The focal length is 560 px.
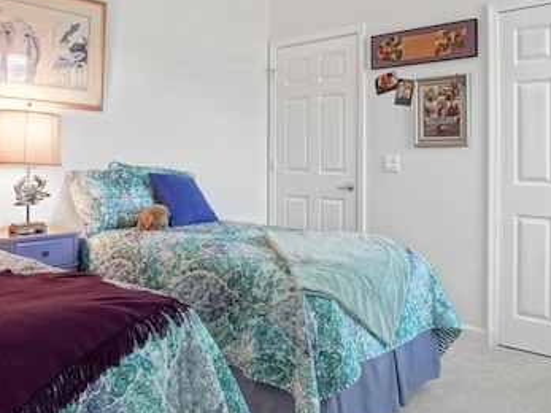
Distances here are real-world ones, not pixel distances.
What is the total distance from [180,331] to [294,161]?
10.0ft

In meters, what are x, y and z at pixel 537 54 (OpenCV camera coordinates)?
(1.53, -0.89, 3.18)

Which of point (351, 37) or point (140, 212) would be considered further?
point (351, 37)

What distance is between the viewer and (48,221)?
341 centimetres

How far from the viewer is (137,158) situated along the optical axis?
3.81 meters

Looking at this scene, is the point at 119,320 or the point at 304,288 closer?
the point at 119,320

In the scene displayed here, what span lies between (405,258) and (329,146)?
72.8 inches

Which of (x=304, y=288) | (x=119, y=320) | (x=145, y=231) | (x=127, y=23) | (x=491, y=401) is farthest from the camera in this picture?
(x=127, y=23)

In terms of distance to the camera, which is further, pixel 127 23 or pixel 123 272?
pixel 127 23

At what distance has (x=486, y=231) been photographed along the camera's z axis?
3.44 m

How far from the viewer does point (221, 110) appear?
434 centimetres

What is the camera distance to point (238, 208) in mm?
4512

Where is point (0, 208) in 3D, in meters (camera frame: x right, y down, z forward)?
(-1.56, 0.01, 3.19)

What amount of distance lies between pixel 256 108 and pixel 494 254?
2203 millimetres

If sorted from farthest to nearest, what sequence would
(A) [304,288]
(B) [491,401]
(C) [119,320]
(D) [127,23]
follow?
(D) [127,23] → (B) [491,401] → (A) [304,288] → (C) [119,320]

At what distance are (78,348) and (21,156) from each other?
1880 mm

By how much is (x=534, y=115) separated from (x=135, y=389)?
9.05 feet

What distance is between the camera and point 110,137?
3662 mm

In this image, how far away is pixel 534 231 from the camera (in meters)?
3.27

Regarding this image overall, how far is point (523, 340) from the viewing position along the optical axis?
11.0 feet

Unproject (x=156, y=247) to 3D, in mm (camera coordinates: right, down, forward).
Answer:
(-575, 190, 2717)

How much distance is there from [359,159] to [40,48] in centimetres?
225

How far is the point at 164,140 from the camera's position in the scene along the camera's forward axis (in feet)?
13.0
